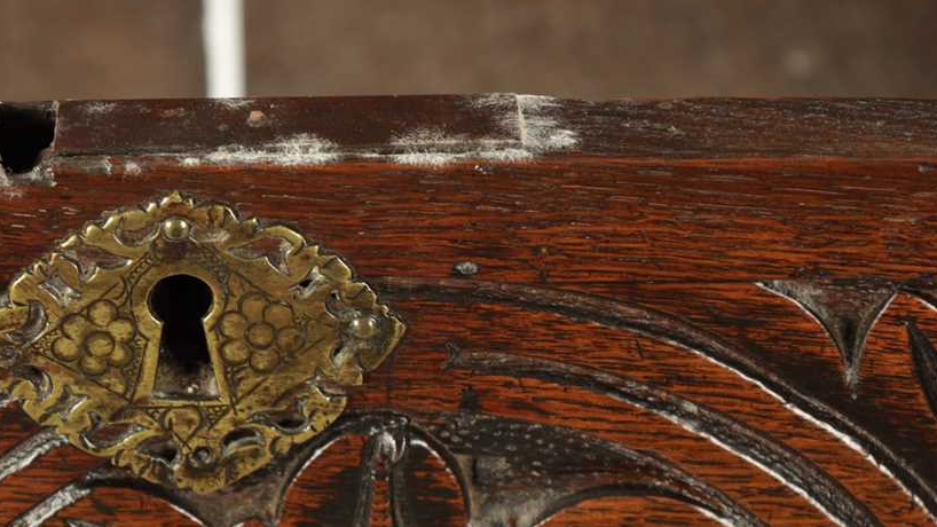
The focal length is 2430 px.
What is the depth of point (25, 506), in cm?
43.1
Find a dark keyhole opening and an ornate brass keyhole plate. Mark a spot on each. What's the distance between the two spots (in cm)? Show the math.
Dark keyhole opening: pixel (182, 338), depth ≈ 43.1 cm
Ornate brass keyhole plate: pixel (187, 341), depth ≈ 43.1 cm
Gap in the image plane ≈ 0.1 cm
Depth gap = 43.1 - 43.1 = 0.0 cm
Total distance = √(gap in the image plane² + depth gap²) = √(0.1² + 0.0²) = 0.1 cm
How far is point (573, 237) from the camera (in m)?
0.417
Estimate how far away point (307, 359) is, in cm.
42.2
